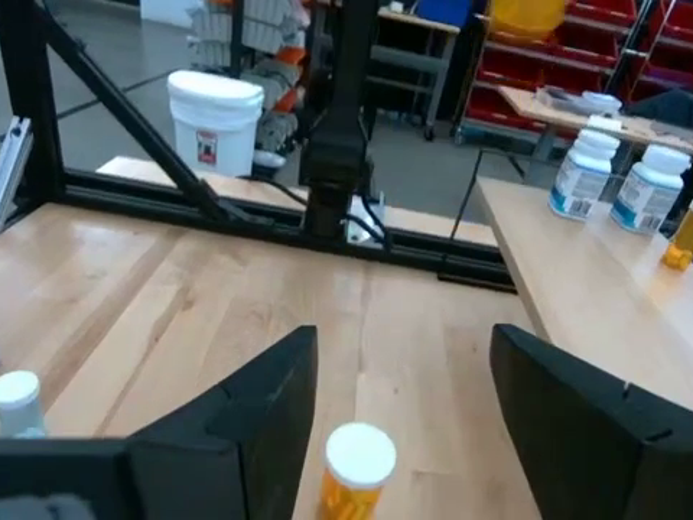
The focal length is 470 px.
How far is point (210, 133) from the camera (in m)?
2.28
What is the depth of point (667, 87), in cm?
392.5
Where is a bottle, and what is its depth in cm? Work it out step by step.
Pixel: (653, 185)
Opposite edges: (630, 231), (670, 149)
Size in pixels = sqrt((670 - 630)^2 + (231 - 149)^2) = 91 px
Real size: about 8.6 cm
Distance = focal length * real size / size in pixels = 470 * 8.6 / 91 = 44.4 cm
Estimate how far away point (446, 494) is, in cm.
35.1
